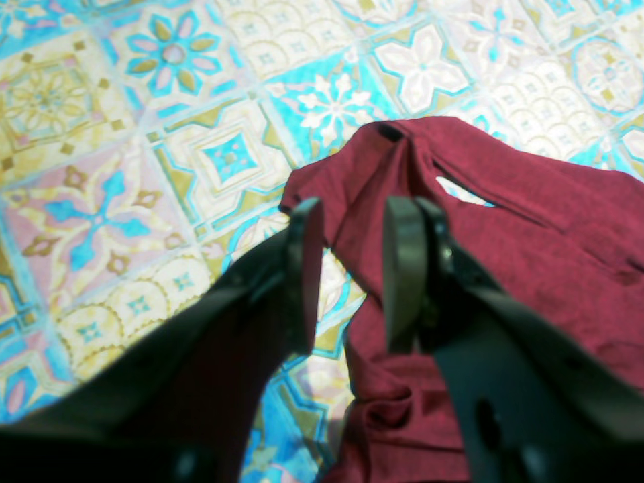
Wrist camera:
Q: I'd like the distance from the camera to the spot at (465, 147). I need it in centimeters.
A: 28
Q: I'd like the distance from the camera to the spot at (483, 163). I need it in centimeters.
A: 28
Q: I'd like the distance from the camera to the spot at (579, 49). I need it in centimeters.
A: 33
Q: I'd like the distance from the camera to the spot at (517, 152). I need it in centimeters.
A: 28
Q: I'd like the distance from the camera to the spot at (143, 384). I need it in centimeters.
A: 6
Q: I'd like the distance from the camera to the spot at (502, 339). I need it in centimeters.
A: 7
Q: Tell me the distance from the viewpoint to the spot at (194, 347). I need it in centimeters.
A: 7
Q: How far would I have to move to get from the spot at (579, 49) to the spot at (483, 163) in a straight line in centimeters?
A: 18
